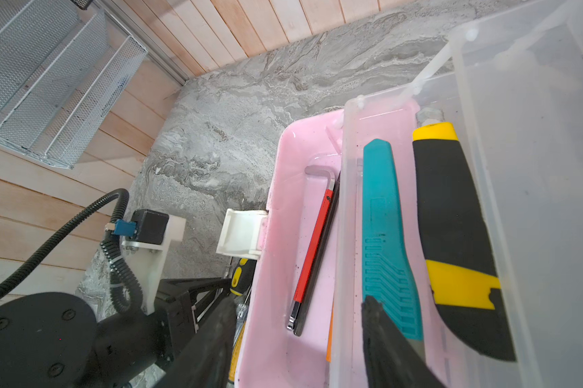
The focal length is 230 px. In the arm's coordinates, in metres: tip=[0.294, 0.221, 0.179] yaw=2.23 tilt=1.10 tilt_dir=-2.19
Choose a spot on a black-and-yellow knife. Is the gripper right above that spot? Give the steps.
Black-and-yellow knife: at (456, 245)
Where the gripper would land: (347, 317)
Error right in the image ≈ 0.072 m
Error up in the image ≈ 0.032 m
Image right, in the arm's axes = (cos(yaw), sin(yaw)) = (cos(2.23), sin(2.23)) = (-0.612, 0.790)
Image up, in the arm's axes = (-sin(yaw), cos(yaw)) = (-0.790, -0.612)
Move = error right · image right + error up · image up = 0.072 · (-0.612, 0.790) + 0.032 · (-0.790, -0.612) = (-0.069, 0.037) m
New position = tip + move = (0.294, 0.221) + (-0.069, 0.037) = (0.225, 0.258) m
Length of the move = √((-0.069)² + 0.037²) = 0.078 m
Lined up (within 0.02 m)? 0.078 ≥ 0.02, so no
